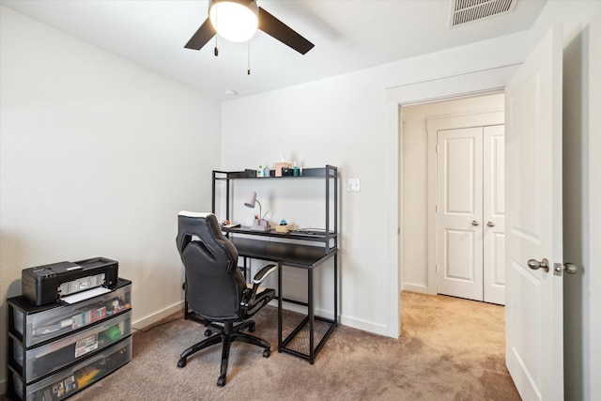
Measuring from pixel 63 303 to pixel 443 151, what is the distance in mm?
3746

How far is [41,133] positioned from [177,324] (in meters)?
1.86

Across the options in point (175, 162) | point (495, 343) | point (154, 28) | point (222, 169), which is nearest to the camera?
point (154, 28)

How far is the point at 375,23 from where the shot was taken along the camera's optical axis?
172 cm

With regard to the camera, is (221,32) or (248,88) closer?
(221,32)

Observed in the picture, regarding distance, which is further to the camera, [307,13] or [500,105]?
[500,105]

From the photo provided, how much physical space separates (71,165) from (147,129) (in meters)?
0.69

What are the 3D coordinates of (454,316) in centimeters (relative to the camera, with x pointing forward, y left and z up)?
(261, -157, -119)

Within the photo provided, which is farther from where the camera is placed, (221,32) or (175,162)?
(175,162)

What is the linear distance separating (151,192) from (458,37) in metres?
2.84

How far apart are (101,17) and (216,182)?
1.77 meters

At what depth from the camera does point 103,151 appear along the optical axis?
207 cm

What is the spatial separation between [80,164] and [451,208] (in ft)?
12.2

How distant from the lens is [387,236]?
7.36ft

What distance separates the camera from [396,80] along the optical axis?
221 centimetres

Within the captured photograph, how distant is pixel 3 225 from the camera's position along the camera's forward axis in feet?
5.22

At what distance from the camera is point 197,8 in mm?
1563

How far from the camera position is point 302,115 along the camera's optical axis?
2.65m

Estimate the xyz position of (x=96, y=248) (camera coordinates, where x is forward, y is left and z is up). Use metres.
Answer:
(2.03, 1.62, -0.38)

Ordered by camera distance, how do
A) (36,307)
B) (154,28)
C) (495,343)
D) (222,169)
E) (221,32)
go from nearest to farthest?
(221,32)
(36,307)
(154,28)
(495,343)
(222,169)

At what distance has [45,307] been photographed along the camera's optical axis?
1470 millimetres

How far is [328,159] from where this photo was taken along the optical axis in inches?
99.2

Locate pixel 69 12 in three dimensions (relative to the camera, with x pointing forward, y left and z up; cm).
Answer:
(163, 147, 119)
